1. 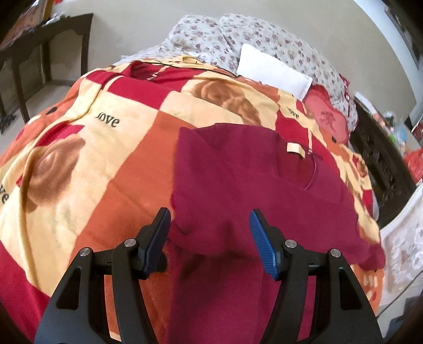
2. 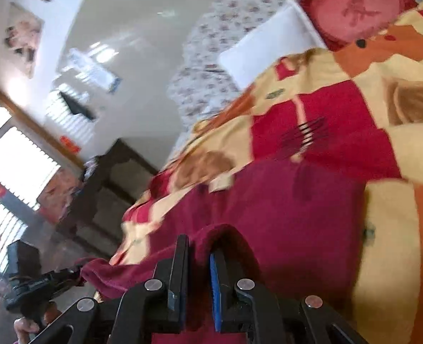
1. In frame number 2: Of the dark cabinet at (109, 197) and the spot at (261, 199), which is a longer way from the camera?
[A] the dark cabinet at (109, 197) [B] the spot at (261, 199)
A
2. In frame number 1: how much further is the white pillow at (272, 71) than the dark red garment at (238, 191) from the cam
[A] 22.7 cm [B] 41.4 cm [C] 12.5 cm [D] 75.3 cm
B
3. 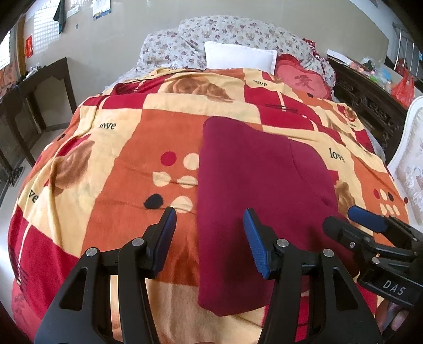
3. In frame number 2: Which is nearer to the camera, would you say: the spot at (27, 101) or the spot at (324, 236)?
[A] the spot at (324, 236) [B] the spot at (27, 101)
A
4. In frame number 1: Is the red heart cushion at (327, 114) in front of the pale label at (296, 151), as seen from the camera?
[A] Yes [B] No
B
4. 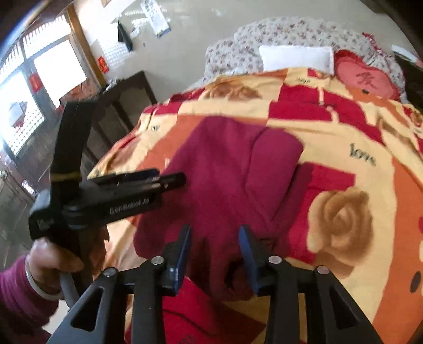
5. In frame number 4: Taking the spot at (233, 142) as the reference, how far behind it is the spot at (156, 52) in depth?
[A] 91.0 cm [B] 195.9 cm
A
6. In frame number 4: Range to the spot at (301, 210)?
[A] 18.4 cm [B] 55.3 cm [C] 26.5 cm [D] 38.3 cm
A
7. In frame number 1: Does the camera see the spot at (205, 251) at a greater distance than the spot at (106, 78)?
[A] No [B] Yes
A
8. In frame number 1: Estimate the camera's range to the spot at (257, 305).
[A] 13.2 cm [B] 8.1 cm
A
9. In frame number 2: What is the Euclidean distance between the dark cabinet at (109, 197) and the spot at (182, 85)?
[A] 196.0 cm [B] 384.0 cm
A
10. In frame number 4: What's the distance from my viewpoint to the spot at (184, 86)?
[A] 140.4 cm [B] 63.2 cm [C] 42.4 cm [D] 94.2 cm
A
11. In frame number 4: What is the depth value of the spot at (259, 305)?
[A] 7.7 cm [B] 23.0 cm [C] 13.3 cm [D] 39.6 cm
C
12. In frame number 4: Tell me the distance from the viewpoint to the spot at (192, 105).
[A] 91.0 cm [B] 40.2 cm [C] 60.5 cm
B
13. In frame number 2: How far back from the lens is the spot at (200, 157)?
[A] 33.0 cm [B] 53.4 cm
B
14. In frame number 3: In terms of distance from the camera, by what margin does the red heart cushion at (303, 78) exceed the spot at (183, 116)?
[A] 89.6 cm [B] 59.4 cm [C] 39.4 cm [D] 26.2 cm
C
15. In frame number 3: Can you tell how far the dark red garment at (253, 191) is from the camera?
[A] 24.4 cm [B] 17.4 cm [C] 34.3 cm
B
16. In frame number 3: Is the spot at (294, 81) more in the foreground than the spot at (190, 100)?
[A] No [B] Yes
A
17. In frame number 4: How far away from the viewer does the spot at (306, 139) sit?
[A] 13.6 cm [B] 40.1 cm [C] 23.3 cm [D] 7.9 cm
C
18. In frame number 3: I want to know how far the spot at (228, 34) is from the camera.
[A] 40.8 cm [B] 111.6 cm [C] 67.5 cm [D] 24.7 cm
C
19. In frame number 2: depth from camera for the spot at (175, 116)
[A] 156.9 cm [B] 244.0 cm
A
